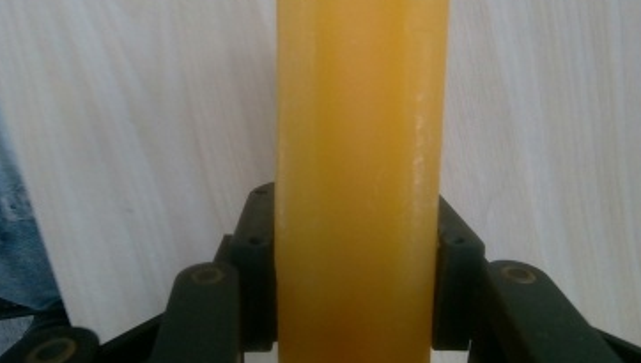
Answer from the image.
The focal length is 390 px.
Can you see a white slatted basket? No.
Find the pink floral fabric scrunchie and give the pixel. I can't tell, because I don't see any pink floral fabric scrunchie.
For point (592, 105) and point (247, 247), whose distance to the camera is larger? Point (592, 105).
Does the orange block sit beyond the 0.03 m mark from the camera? Yes.
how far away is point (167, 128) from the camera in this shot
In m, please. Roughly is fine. 0.15 m.
